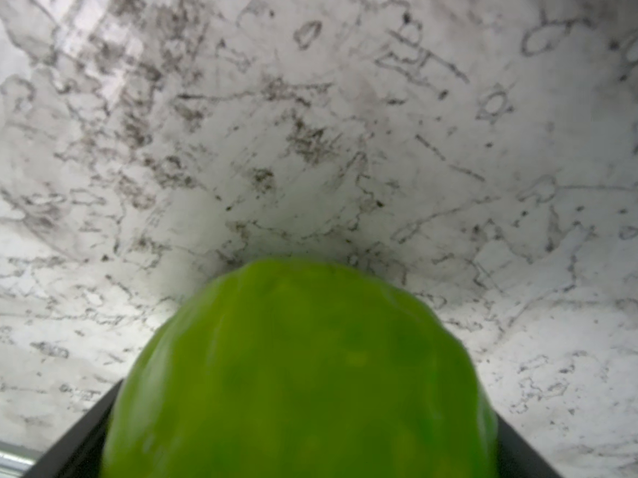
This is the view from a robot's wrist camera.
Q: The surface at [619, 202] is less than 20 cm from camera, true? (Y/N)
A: Y
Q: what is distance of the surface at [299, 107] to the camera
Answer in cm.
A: 7 cm
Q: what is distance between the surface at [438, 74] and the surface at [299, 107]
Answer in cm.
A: 3 cm
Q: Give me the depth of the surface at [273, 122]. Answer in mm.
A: 75 mm
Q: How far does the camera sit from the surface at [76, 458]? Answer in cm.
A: 7 cm
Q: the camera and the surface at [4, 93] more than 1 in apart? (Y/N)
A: Y
